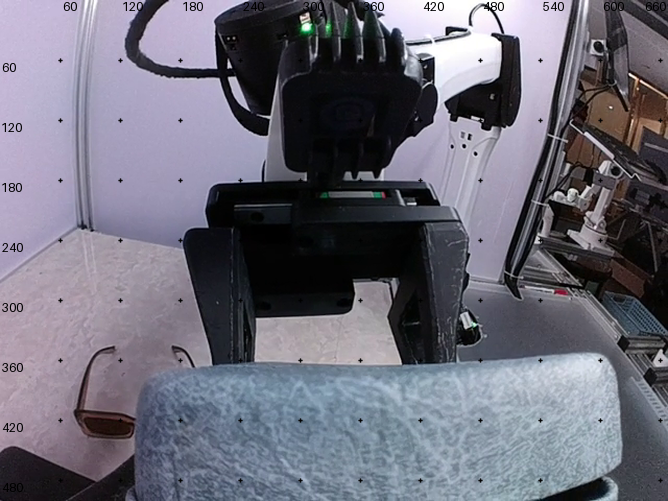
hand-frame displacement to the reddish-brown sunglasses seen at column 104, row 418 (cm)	left: 22.9, down: 18.9, forward: 12.7
